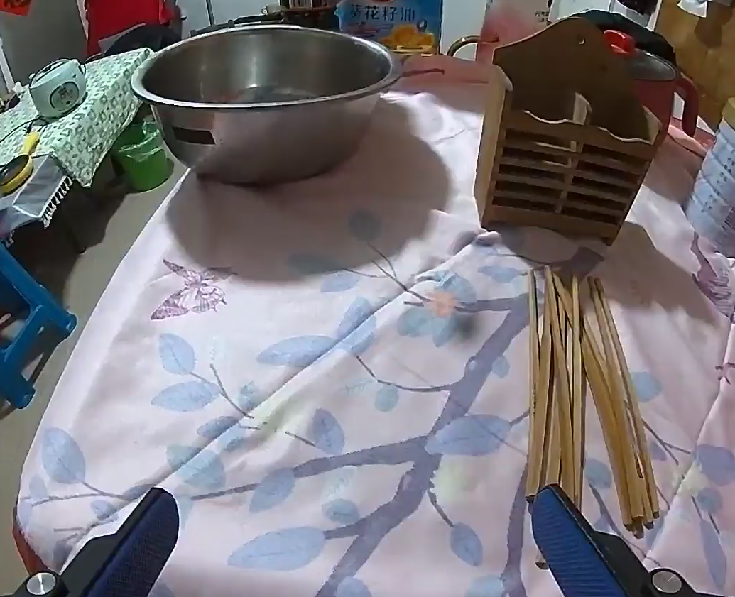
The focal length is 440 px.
The distance from the camera to the spot at [20, 392] is 104.5 cm.
Of the spot at [524, 103] and the spot at [91, 529], the shallower in depth is the spot at [91, 529].
Checking the spot at [62, 95] against the spot at [267, 389], the farther from the camera turns out to be the spot at [62, 95].
Seen from the camera, the spot at [172, 324] lies at a depth of 31.4 cm.
The spot at [363, 458] sits 24.8 cm from the camera.
